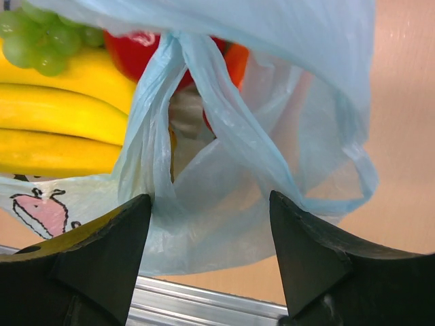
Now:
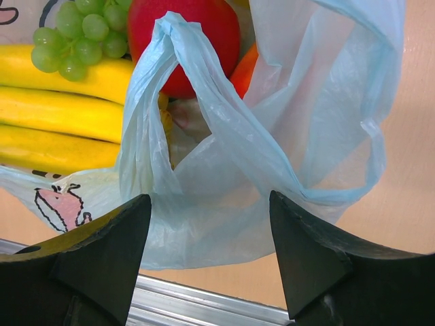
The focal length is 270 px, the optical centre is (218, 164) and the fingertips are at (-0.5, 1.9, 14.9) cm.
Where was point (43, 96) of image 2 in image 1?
[10, 90]
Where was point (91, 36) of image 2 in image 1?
[69, 22]
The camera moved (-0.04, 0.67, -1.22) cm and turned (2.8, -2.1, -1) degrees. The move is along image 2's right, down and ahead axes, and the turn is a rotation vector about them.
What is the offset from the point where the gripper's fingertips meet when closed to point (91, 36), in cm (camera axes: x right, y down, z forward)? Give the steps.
In image 1: (69, 22)
Lens distortion: small
Corrected for the turn = (69, 22) rotated by (-2.8, 2.1, 1) degrees = (87, 39)
Disparity in x = 87 - 91 = -4 px, too small to triangulate
Depth ≈ 19.4 cm
Right of the camera ≈ -9.3 cm
Down from the camera ≈ -9.4 cm
Offset = (right, down, depth) - fingertips = (-9.3, -9.4, 19.4) - (-0.5, 1.9, 14.9) = (-8.8, -11.3, 4.5) cm
Would closing now pinch that exact spot? no
